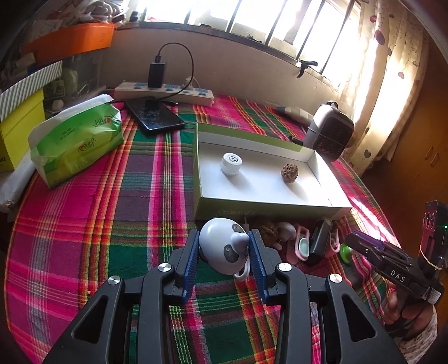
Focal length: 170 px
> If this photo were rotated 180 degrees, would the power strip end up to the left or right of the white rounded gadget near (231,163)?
right
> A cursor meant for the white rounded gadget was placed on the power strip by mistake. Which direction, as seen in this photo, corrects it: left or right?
right
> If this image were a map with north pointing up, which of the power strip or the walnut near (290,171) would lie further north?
the power strip
